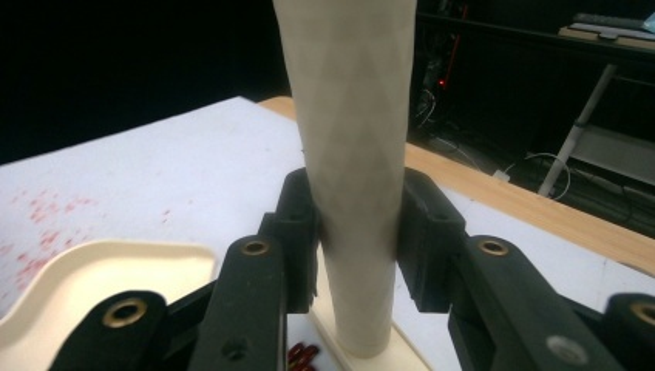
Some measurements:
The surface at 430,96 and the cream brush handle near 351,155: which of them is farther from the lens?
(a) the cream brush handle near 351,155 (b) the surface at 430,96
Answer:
b
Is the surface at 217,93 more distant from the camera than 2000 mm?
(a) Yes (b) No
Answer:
b
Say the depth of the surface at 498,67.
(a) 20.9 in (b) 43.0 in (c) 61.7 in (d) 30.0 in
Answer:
c
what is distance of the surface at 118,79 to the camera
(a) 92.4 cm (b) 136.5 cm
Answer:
a
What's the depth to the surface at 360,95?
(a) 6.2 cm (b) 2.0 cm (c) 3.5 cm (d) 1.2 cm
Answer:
a
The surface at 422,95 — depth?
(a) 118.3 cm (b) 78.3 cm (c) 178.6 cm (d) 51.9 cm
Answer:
c
